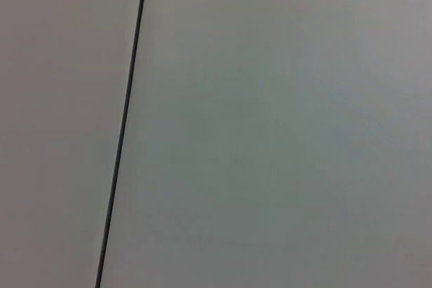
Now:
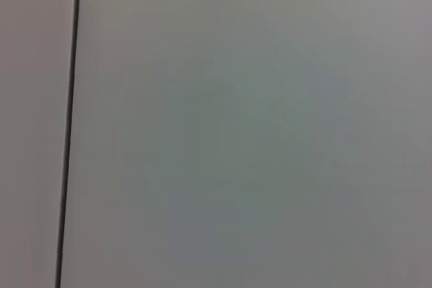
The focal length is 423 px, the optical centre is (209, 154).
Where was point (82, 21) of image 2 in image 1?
[135, 93]
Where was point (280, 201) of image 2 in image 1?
[298, 264]
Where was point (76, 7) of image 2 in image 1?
[131, 80]
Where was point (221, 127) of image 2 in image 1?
[248, 192]
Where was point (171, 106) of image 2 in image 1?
[205, 170]
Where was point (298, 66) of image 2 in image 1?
[319, 143]
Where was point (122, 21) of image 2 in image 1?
[169, 94]
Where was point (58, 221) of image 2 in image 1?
[97, 266]
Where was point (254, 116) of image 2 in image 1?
[278, 185]
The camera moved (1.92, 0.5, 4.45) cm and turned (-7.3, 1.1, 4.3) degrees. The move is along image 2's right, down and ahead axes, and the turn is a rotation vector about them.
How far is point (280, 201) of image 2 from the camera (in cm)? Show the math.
In image 1: (298, 264)
Lens distortion: small
With the camera's turn undone = (298, 264) rotated by (7.3, -1.1, -4.3) degrees = (293, 201)
Shift in x = 293 − 280 = 13 px
Pixels from centre = 293 − 209 = 84 px
Depth = (focal length × move right − pixels from centre × move ahead) ÷ shift = (423 × 1.92 − 84 × 4.45) ÷ 13 = (812.16 − 373.8) ÷ 13 = 438.36 ÷ 13 = 33.7 cm
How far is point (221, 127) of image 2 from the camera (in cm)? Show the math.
In image 1: (248, 192)
Lens distortion: small
With the camera's turn undone = (248, 192) rotated by (7.3, -1.1, -4.3) degrees = (240, 135)
Shift in x = 240 − 221 = 19 px
Pixels from centre = 240 − 209 = 31 px
Depth = (focal length × move right − pixels from centre × move ahead) ÷ shift = (423 × 1.92 − 31 × 4.45) ÷ 19 = (812.16 − 137.95) ÷ 19 = 674.21 ÷ 19 = 35.5 cm
